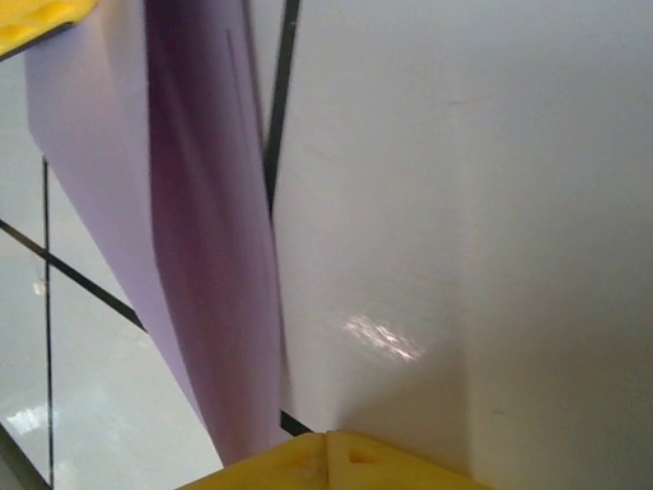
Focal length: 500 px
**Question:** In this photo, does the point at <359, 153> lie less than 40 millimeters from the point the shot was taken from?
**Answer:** no

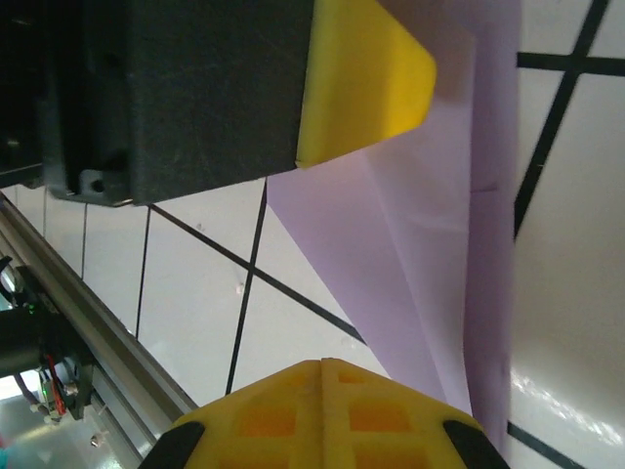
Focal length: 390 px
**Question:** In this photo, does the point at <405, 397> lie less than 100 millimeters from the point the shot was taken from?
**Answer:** yes

